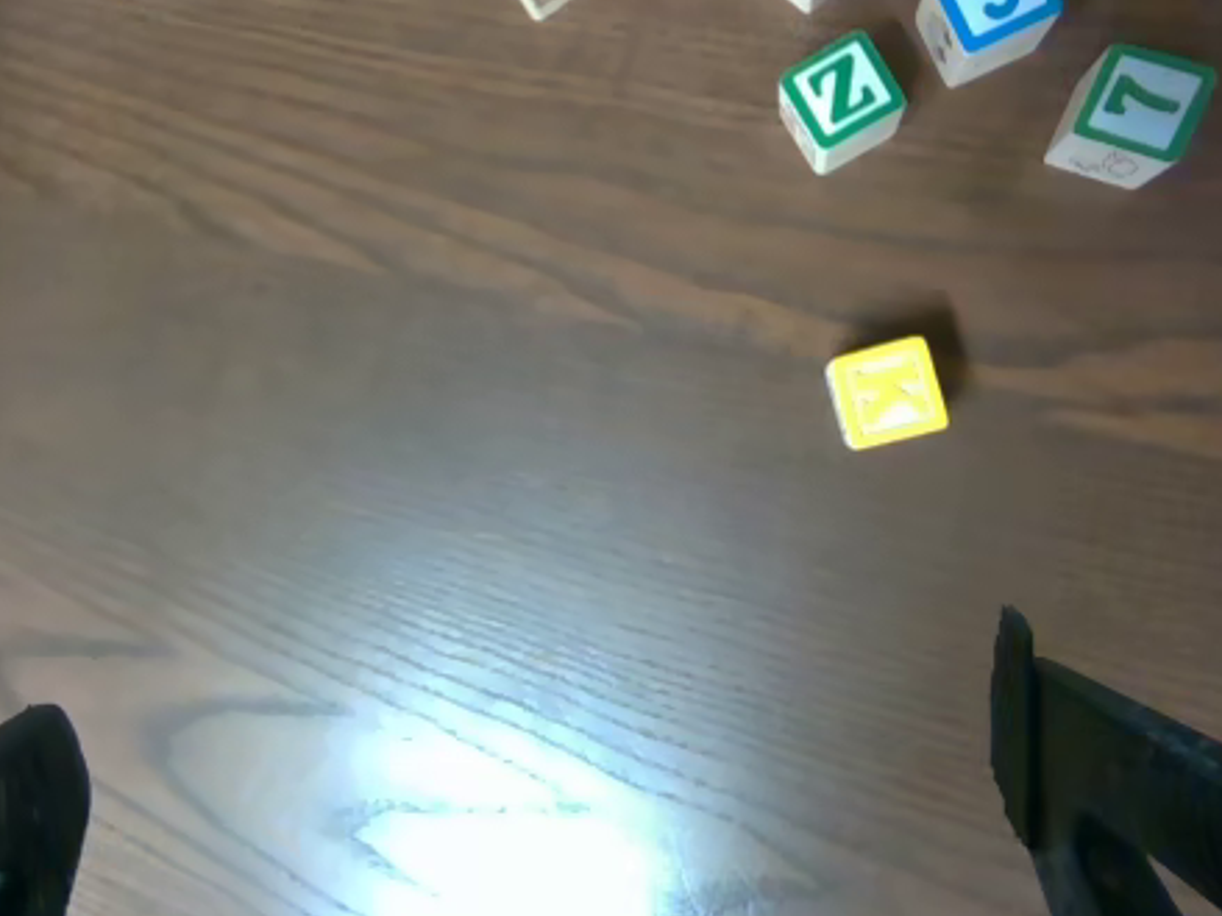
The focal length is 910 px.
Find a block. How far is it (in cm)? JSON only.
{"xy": [1125, 129], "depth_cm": 26.6}
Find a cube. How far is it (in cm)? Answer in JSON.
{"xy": [842, 101], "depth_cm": 28.9}
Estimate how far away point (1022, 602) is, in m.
0.303
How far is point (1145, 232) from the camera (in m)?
0.292
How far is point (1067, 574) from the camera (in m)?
0.299
